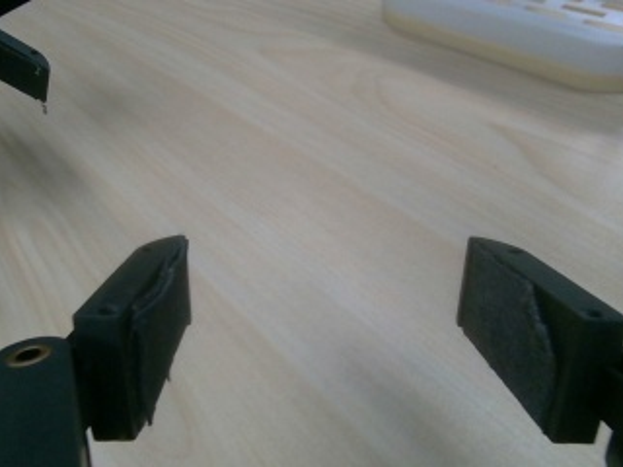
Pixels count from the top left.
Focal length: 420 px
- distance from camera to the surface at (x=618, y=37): 195mm
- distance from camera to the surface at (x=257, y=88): 257mm
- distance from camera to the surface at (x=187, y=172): 224mm
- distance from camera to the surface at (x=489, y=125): 210mm
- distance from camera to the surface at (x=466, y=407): 139mm
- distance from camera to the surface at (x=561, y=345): 73mm
